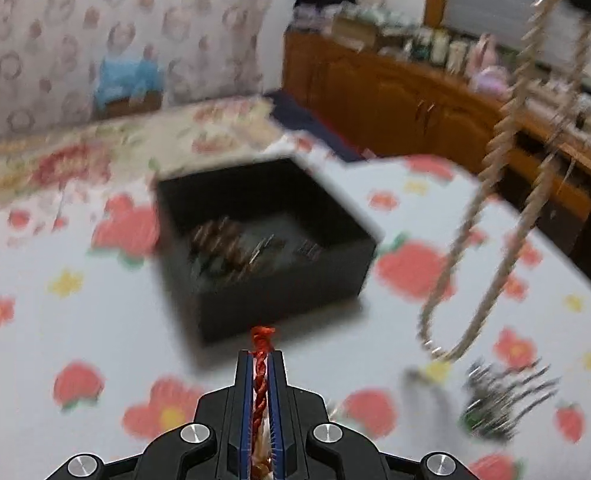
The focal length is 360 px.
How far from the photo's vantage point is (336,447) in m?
0.071

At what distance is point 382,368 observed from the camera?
226mm

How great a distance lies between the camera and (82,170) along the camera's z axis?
91.5cm

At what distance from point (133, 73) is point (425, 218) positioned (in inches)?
73.00

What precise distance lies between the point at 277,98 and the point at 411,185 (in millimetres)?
1175

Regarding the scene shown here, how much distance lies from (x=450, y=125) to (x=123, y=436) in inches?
58.80

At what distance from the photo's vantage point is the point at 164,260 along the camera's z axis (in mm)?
278

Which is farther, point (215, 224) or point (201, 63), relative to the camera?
point (201, 63)

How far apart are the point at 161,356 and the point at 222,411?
0.146 metres

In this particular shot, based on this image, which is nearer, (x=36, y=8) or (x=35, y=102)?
(x=36, y=8)

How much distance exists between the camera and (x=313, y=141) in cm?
108.9

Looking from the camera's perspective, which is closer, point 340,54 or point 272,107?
point 272,107

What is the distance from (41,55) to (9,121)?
0.397 meters

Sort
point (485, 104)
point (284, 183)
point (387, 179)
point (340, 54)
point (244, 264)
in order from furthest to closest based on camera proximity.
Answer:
1. point (340, 54)
2. point (485, 104)
3. point (387, 179)
4. point (284, 183)
5. point (244, 264)

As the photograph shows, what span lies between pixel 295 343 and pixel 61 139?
123.6cm

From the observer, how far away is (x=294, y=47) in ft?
6.699

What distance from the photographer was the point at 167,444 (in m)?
0.067

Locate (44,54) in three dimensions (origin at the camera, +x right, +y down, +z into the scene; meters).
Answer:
(-1.242, -1.002, 1.354)

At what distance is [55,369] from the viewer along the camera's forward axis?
0.188 meters

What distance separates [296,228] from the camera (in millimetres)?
328

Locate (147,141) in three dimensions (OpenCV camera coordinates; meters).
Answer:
(-0.469, -0.326, 1.078)

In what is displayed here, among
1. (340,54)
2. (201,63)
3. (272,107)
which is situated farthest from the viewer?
(201,63)

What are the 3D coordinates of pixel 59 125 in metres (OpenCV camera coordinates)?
(-1.277, -0.669, 1.628)
